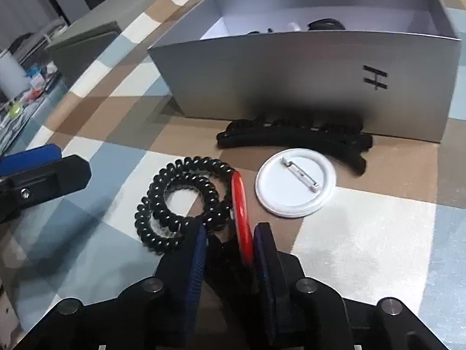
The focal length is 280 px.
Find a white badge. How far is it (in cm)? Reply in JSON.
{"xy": [296, 182], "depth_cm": 14.4}
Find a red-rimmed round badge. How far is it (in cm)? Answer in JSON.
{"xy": [240, 220], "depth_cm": 12.7}
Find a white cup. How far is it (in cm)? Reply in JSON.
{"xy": [3, 68], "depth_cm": 84.9}
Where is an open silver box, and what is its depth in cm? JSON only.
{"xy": [306, 87], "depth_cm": 14.5}
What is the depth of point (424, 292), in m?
0.087
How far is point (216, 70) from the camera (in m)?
0.164
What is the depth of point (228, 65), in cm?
15.6
